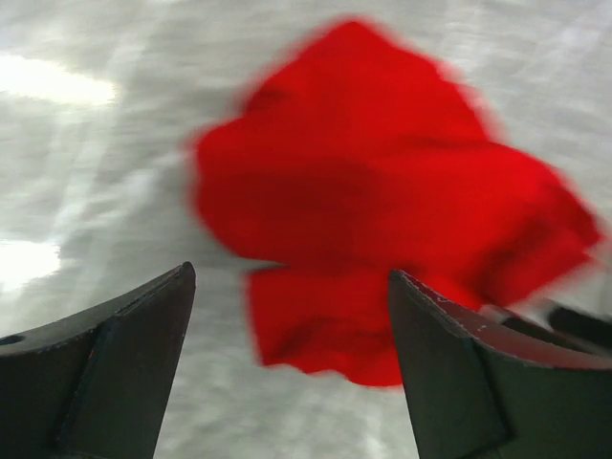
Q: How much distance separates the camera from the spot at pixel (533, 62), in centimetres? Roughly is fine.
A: about 30 centimetres
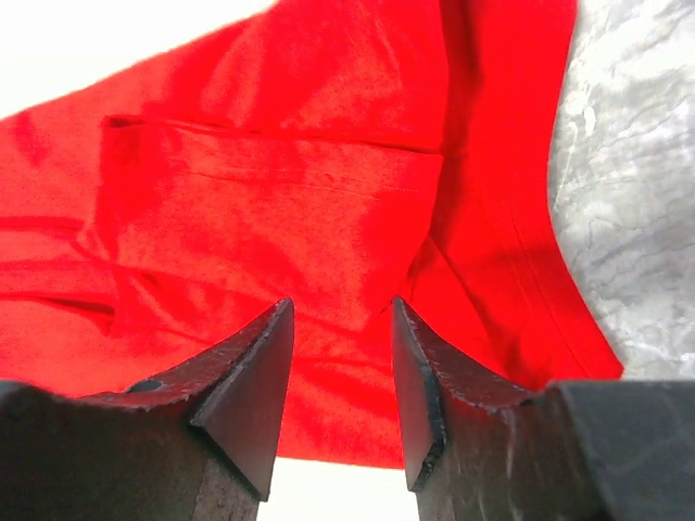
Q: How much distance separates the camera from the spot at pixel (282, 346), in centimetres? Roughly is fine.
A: about 13 centimetres
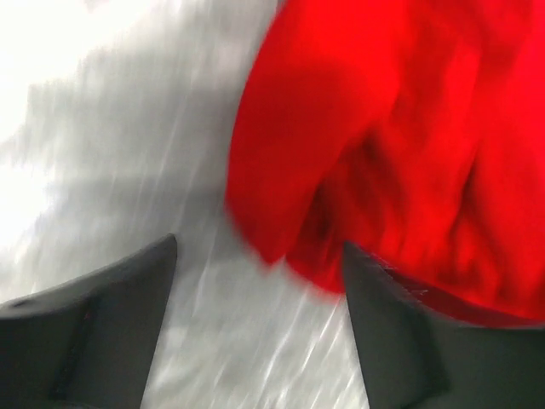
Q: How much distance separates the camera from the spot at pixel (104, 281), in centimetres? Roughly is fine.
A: about 9 centimetres
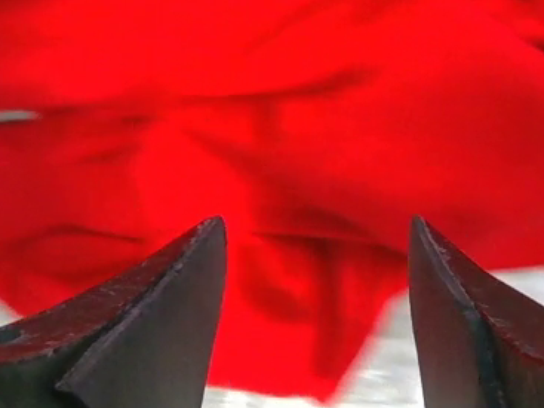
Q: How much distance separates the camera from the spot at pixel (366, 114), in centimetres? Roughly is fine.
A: about 19 centimetres
